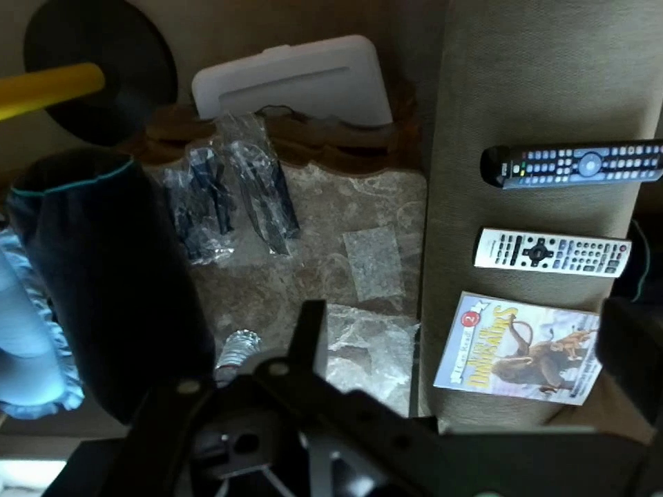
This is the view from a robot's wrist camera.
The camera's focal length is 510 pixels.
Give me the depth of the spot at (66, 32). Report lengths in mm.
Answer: That's 1225 millimetres.
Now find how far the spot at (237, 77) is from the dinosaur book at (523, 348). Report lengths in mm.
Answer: Best guess: 854 millimetres.
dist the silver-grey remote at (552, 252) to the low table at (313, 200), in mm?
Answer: They're about 351 millimetres apart.
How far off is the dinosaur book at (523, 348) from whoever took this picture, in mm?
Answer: I'd estimate 672 millimetres.
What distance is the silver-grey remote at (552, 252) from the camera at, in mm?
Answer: I'd estimate 595 millimetres.
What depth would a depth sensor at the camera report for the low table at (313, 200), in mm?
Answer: I'd estimate 769 millimetres.
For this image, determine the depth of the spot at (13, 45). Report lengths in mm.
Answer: 1276 millimetres, roughly.
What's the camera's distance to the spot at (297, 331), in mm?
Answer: It's about 138 millimetres away.
